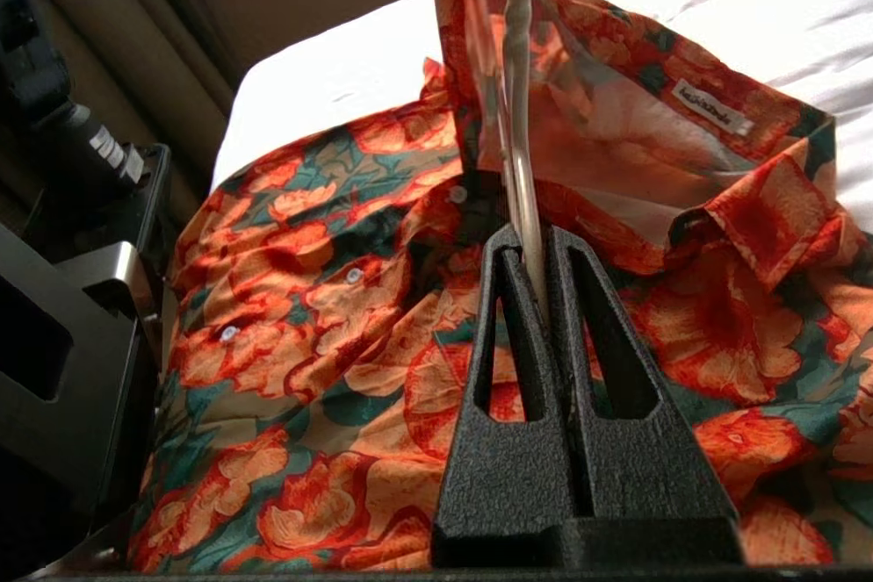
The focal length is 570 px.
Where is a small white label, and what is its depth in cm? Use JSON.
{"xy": [700, 100], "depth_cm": 38.1}
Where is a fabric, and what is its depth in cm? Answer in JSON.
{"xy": [333, 240], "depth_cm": 45.6}
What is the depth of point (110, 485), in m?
0.40
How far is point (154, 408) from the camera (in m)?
0.49
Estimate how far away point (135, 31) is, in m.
1.40
